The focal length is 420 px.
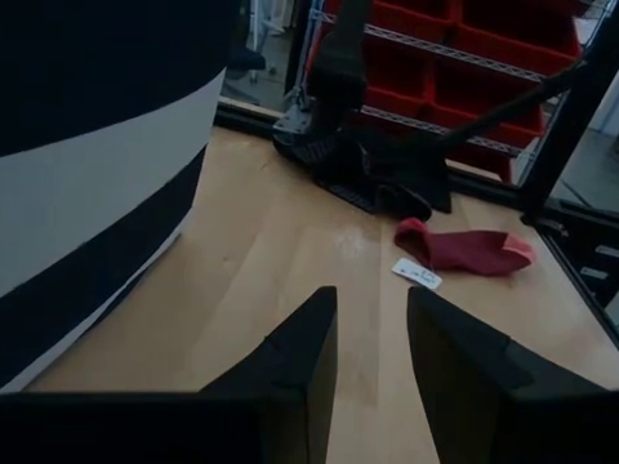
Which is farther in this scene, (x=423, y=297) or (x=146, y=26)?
(x=146, y=26)

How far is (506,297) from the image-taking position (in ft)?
1.391

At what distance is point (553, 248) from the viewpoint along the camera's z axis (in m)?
0.558

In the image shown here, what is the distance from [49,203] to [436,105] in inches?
73.04

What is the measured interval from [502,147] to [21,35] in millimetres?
2026

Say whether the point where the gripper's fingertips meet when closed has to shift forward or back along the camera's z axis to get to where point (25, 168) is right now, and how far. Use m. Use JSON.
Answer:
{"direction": "forward", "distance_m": 0.035}

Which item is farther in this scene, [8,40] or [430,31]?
[430,31]

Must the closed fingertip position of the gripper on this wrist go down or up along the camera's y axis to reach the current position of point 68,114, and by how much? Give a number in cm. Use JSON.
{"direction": "up", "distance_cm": 6.1}

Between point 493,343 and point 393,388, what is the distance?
234mm

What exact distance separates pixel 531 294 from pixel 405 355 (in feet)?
0.685

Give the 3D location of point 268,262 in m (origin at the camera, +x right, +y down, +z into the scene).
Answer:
(-0.036, 0.028, 0.383)

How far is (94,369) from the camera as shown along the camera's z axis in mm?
251

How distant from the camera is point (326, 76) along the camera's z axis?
0.608 m

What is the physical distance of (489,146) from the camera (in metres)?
1.866

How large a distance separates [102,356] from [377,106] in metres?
1.763

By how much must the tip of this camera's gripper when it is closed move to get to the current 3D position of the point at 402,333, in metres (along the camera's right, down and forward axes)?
(0.060, 0.064, 0.231)

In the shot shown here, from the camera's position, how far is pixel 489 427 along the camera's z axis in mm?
61

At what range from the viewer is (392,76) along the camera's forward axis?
6.268 feet

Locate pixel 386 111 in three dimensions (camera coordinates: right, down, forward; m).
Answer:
(0.345, -0.537, 1.845)

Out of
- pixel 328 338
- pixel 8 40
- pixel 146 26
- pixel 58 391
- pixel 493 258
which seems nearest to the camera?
pixel 328 338

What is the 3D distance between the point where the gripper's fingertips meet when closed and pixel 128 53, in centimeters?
14.0

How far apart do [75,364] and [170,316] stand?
2.58 inches

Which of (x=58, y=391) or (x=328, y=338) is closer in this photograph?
(x=328, y=338)

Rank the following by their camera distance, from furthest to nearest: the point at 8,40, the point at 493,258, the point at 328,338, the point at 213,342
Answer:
the point at 493,258 → the point at 213,342 → the point at 8,40 → the point at 328,338

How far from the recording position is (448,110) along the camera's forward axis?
1.796 metres

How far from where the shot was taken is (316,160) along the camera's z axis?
0.575m

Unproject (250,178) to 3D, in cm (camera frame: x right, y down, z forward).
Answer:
(-7.2, -6.6, 52.5)
